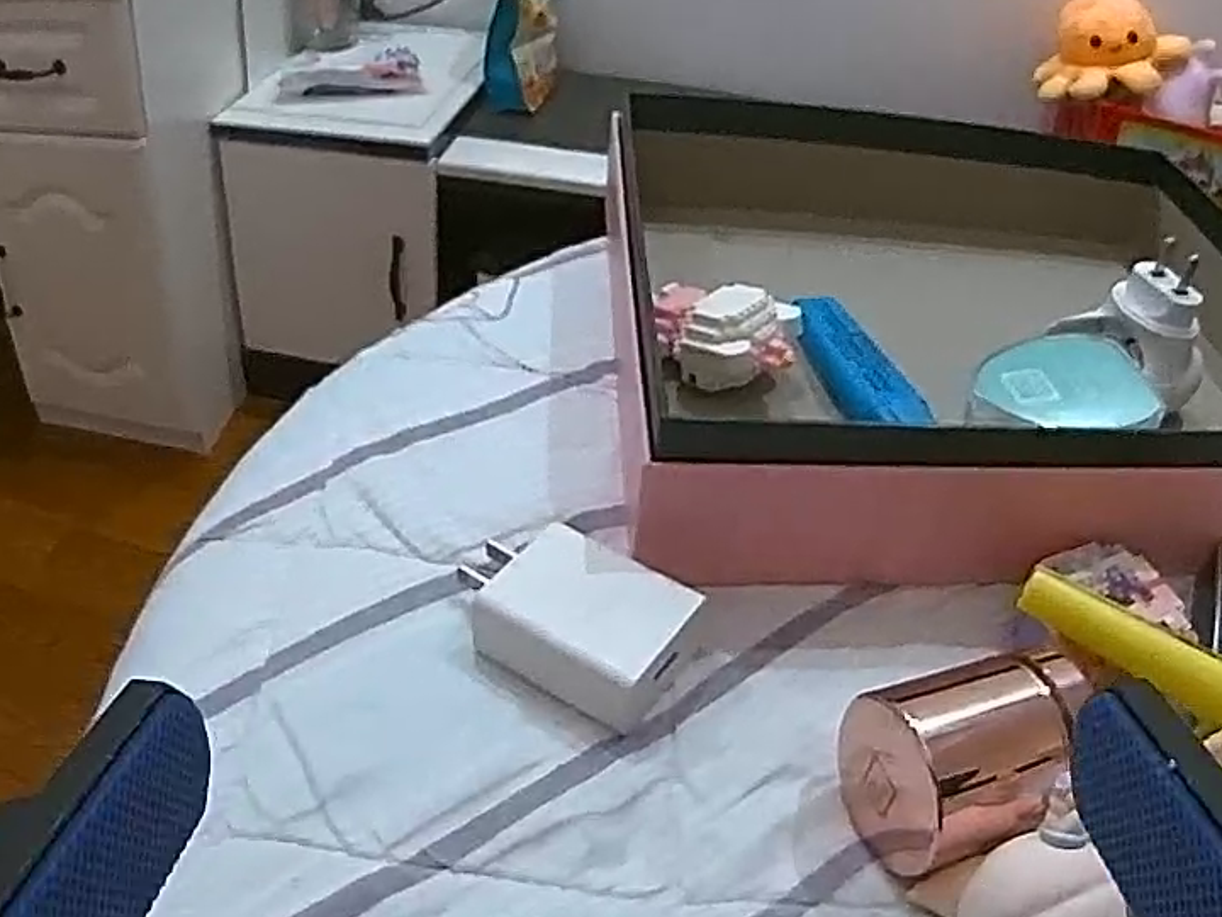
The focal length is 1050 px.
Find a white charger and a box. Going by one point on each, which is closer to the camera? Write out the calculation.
White charger: at (566, 615), depth ≈ 26.2 cm
Box: at (952, 240), depth ≈ 48.9 cm
Comparison: 26.2 < 48.9
Answer: white charger
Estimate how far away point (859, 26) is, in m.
1.414
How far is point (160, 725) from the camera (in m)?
0.095
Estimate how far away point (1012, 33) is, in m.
1.378
